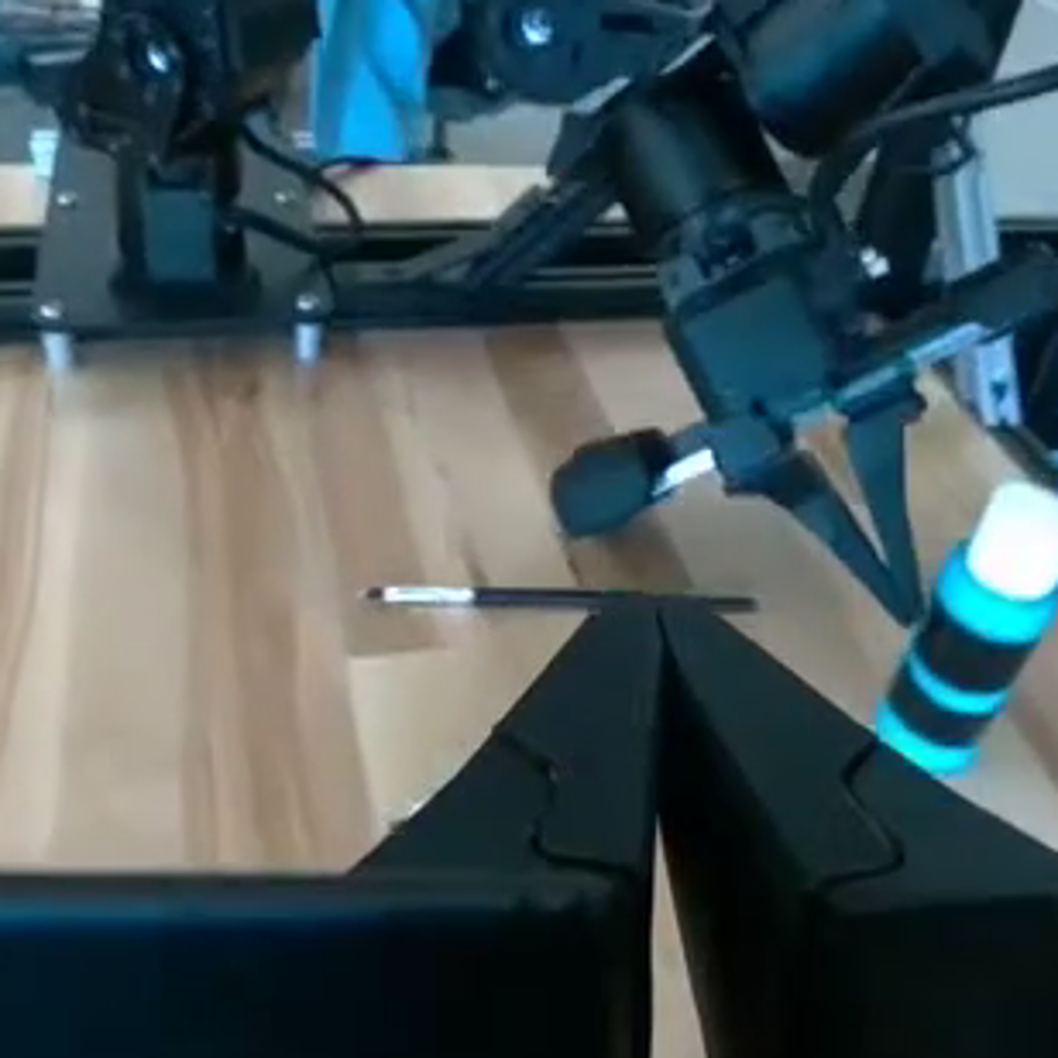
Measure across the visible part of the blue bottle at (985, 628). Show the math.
Physical span ≈ 3.1 cm
Opposite edges: (933, 598), (1028, 653)
Apparent span = √((1028 - 933)² + (653 - 598)²) = 110 px
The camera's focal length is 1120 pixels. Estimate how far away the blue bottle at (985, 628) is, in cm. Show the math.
Depth = focal length × physical span / apparent span = 1120 × 3.1 / 110 = 31.6 cm
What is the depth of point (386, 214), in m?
0.61
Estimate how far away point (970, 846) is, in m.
0.06
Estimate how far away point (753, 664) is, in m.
0.09
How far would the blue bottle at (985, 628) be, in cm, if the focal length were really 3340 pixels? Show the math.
Depth = focal length × physical span / apparent span = 3340 × 3.1 / 110 = 94.1 cm
